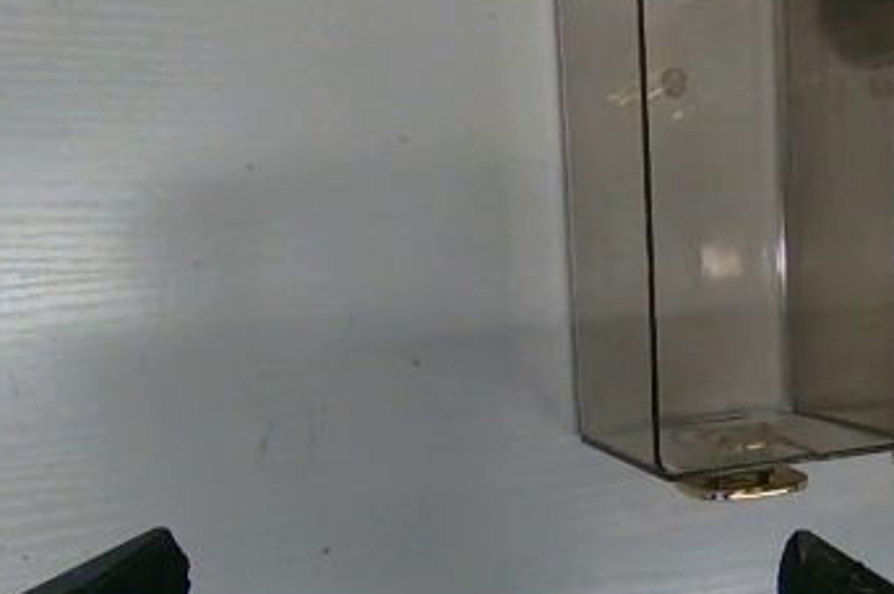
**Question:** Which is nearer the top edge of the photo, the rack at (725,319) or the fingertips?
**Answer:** the rack at (725,319)

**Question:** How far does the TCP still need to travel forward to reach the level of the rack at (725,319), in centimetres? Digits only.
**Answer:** 16.3

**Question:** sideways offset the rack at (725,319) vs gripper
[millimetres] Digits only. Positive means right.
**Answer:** +74

